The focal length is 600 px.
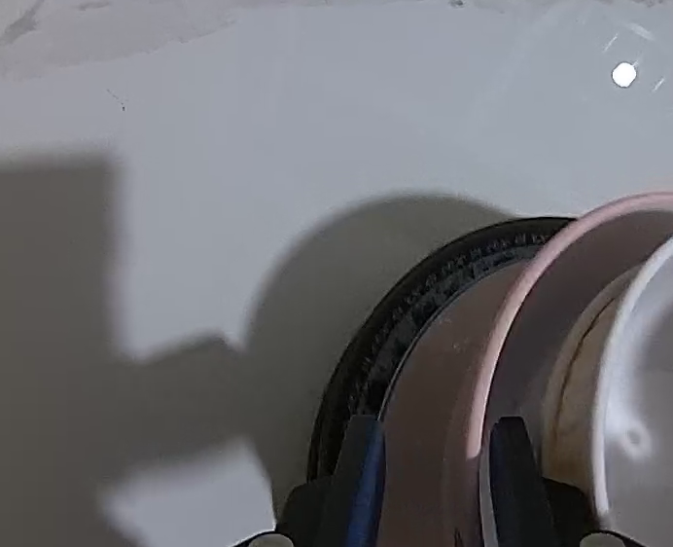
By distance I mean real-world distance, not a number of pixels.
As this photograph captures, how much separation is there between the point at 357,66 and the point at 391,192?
70mm

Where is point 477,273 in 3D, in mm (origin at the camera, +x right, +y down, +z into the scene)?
(46, 0, 194)

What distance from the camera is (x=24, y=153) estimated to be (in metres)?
0.226

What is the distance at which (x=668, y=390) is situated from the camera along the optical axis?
14.9 centimetres

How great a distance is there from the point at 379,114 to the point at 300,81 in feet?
0.129

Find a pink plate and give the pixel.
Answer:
(522, 322)

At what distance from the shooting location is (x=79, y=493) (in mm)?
181

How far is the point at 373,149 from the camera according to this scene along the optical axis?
25.3 cm

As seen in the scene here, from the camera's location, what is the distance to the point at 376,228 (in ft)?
0.781

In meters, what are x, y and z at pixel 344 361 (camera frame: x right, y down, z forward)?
(0.002, 0.027, 0.185)

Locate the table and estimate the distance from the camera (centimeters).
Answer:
(172,108), 24.5 centimeters

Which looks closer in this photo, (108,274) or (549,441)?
(549,441)

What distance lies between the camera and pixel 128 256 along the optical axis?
21.7 cm

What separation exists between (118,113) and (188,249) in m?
0.073

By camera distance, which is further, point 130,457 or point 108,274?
point 108,274

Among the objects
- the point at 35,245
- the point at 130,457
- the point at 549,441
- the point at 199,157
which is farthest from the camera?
the point at 199,157

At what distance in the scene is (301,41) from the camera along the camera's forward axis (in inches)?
10.68

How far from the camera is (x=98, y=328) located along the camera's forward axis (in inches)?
8.05

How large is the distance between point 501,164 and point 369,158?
6.2 centimetres
